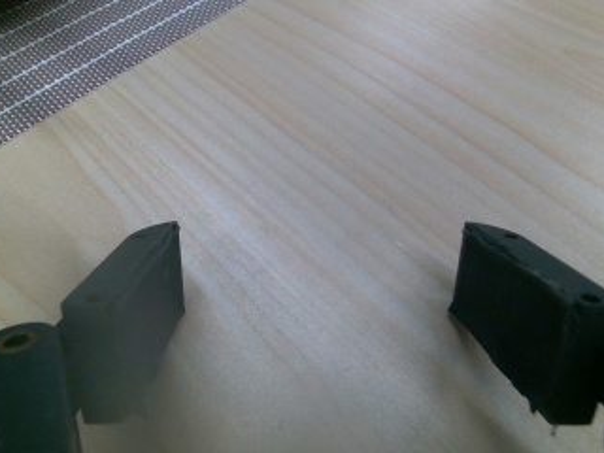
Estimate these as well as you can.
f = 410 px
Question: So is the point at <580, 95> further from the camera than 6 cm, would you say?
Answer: Yes.

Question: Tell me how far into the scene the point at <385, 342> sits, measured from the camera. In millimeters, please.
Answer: About 102 mm.

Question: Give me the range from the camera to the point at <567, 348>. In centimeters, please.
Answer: About 6.5 cm.

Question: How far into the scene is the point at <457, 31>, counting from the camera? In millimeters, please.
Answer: About 163 mm.

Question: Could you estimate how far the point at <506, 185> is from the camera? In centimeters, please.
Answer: About 12.7 cm.

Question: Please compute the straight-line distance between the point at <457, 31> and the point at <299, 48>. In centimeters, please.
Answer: About 6.3 cm.

